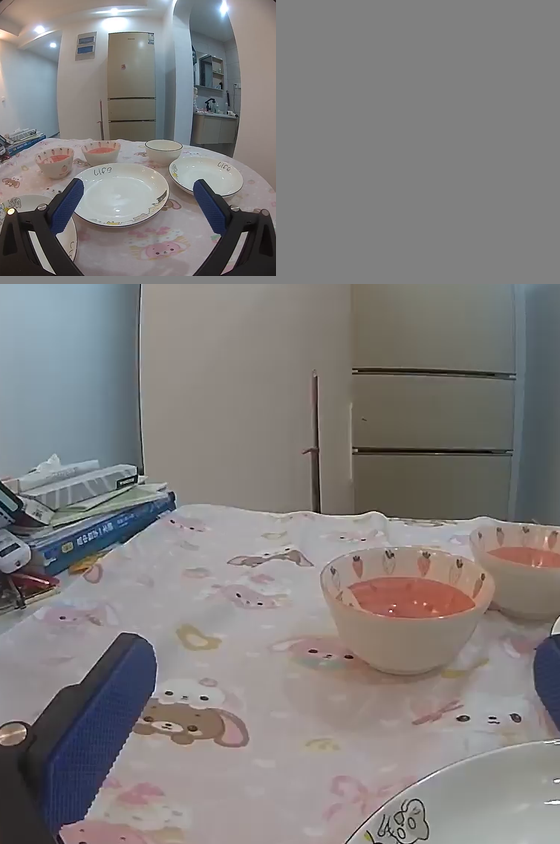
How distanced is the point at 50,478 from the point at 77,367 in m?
3.105

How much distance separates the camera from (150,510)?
0.635m

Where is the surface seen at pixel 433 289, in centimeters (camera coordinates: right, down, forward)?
(44.1, -81.5, 112.7)

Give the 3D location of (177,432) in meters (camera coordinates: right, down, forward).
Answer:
(-0.453, -0.556, 1.890)

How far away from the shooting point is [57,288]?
102.72 inches

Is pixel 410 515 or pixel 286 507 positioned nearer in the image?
pixel 410 515

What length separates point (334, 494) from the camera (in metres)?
1.675

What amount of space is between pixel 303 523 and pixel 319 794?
1.446 feet

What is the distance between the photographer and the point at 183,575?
0.457 meters

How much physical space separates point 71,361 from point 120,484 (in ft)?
9.977

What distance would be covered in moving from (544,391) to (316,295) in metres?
0.997

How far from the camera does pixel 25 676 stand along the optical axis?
294mm

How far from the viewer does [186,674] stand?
309 mm

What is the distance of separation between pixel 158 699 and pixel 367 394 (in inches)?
47.60

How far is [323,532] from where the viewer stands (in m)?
0.586

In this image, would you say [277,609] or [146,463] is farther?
[146,463]

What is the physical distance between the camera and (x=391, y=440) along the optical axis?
1322 mm

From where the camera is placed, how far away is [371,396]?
1279 mm

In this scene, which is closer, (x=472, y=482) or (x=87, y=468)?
(x=87, y=468)

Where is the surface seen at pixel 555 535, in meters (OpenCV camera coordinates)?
(0.267, -0.021, 0.386)

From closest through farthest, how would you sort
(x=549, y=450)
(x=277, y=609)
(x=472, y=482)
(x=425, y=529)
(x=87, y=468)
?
(x=277, y=609), (x=425, y=529), (x=87, y=468), (x=472, y=482), (x=549, y=450)

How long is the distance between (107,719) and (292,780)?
15.9 cm

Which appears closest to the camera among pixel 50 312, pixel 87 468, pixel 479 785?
pixel 479 785
